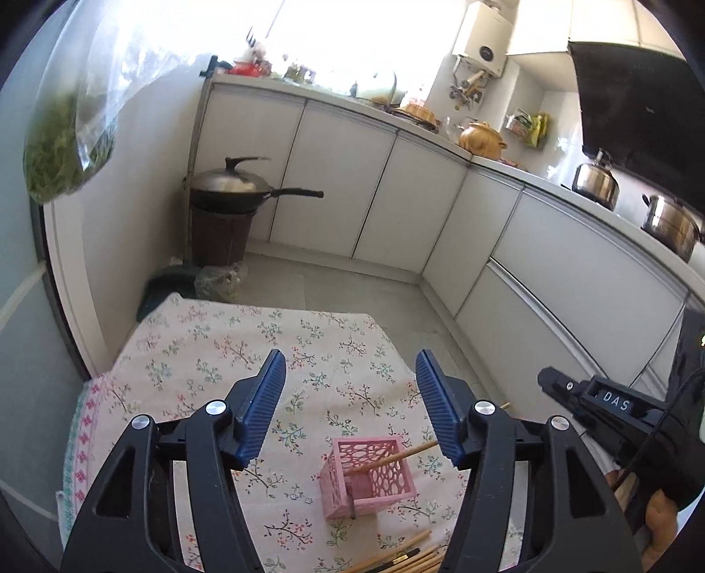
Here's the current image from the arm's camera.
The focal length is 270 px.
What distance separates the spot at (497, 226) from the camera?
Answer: ~95.9 cm
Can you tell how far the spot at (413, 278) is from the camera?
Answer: ~147.6 cm
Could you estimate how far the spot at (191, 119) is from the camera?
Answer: ~71.7 cm
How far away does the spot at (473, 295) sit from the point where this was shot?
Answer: ~105.2 cm
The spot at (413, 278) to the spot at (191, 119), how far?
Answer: ~132.0 cm
